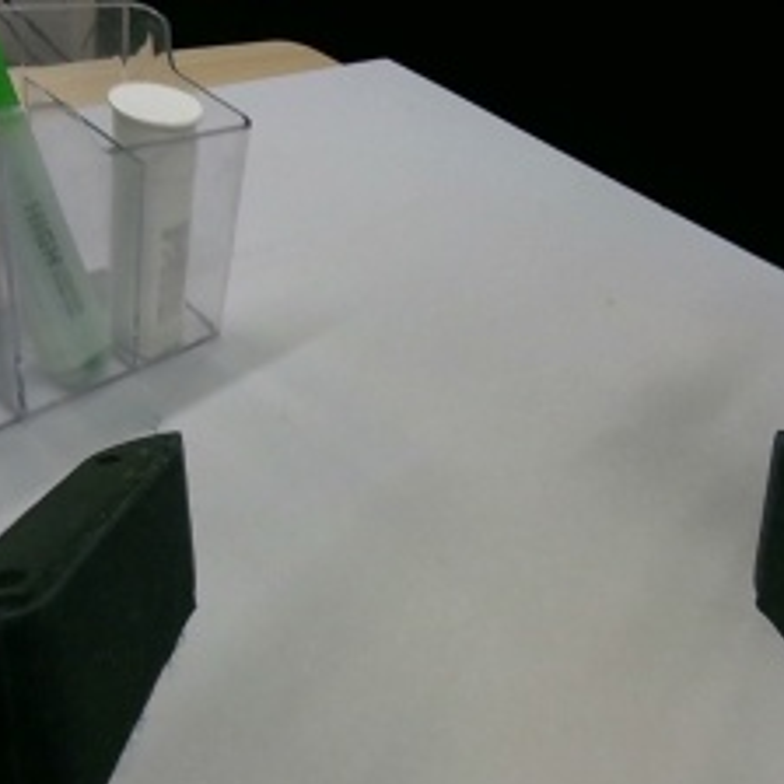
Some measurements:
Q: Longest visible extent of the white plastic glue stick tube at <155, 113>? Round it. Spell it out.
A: Nine centimetres.
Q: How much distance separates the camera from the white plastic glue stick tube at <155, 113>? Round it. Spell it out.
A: Twenty-two centimetres.
